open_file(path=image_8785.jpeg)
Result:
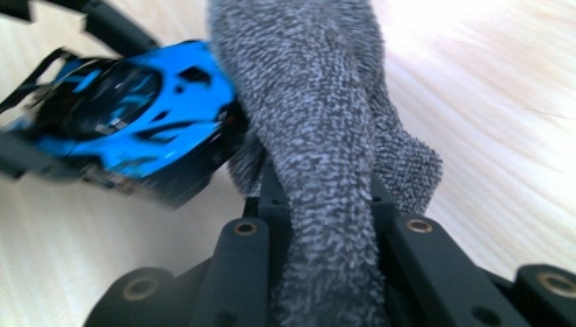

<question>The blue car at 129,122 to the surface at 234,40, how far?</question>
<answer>49 millimetres.</answer>
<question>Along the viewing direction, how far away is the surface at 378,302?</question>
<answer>68 millimetres.</answer>
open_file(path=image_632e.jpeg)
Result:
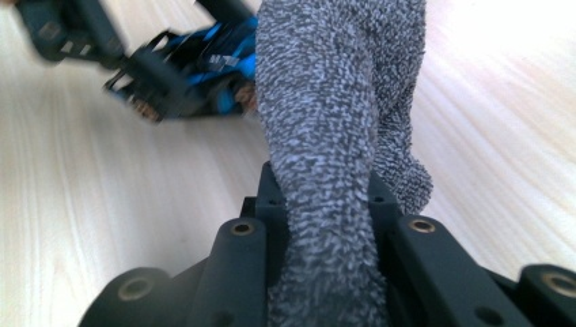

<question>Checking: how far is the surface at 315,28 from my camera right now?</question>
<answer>90 millimetres.</answer>
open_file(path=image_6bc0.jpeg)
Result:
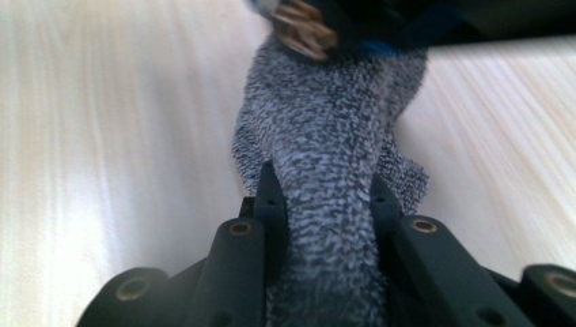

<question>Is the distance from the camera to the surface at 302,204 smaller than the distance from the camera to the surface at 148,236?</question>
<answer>Yes.</answer>
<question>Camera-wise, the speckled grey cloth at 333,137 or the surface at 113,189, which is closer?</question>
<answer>The speckled grey cloth at 333,137.</answer>
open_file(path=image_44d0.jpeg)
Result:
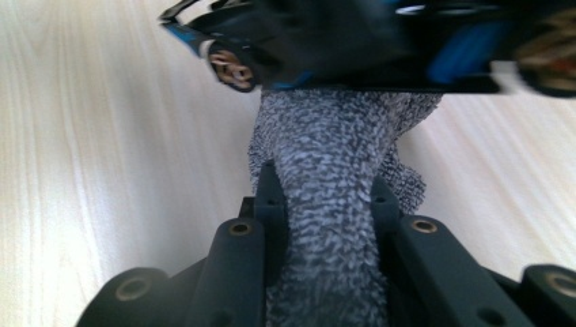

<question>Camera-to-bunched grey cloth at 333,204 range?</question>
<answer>73 millimetres.</answer>
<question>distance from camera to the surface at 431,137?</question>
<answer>163 millimetres.</answer>
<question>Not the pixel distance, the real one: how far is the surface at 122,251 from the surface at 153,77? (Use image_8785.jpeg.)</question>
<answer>113 millimetres.</answer>
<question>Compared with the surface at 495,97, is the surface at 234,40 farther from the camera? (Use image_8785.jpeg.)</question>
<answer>No.</answer>
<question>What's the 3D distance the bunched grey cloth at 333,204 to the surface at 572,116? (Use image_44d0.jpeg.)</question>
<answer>178 millimetres.</answer>
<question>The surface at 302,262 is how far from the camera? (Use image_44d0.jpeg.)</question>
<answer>70 millimetres.</answer>
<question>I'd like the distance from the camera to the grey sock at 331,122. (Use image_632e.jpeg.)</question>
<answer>81 millimetres.</answer>
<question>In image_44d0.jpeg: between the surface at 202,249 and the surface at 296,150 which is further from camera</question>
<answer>The surface at 202,249.</answer>
